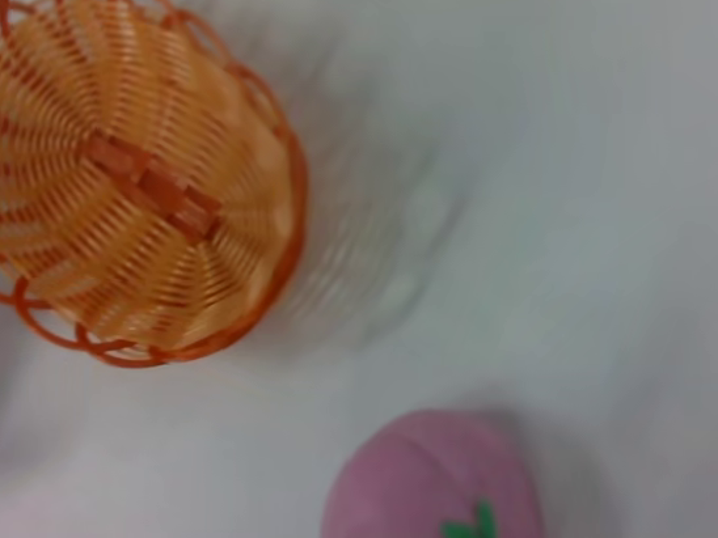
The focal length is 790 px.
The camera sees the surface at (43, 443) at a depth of 307 millimetres.
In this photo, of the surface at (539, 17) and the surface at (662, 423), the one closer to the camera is the surface at (662, 423).
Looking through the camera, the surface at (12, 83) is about 316 millimetres away.
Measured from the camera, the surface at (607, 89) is 257 millimetres away.
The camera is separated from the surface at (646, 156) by 249 millimetres.
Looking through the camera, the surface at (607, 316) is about 244 millimetres away.
